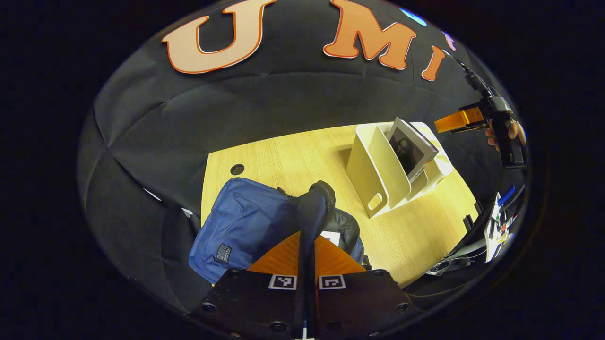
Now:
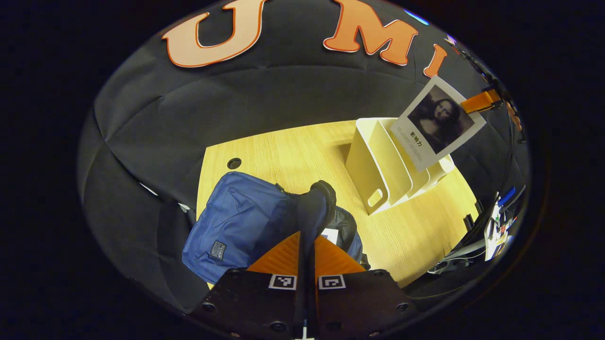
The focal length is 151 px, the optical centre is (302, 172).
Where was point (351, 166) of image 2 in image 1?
[351, 171]
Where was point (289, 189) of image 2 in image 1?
[291, 192]
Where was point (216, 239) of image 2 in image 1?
[221, 243]
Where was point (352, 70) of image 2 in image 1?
[352, 75]
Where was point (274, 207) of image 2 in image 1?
[276, 209]
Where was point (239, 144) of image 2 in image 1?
[242, 150]
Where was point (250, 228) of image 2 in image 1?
[255, 232]
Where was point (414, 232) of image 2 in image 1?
[414, 234]
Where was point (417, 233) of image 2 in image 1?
[417, 234]
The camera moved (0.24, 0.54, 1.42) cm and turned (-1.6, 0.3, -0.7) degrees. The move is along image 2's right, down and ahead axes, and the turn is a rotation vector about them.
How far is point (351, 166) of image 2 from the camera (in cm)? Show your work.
Same point in image 1: (351, 171)
Lens distortion: small
Corrected for the turn = (351, 171) rotated by (1.6, -0.3, 0.7) degrees = (350, 167)
Disparity in x = 350 - 351 = -1 px, too small to triangulate
Estimated depth: about 48.8 cm
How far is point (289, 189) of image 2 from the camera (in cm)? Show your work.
Same point in image 1: (291, 192)
Lens distortion: small
Corrected for the turn = (291, 192) rotated by (1.6, -0.3, 0.7) degrees = (290, 188)
Disparity in x = 290 - 289 = 1 px, too small to triangulate
Estimated depth: about 47.7 cm
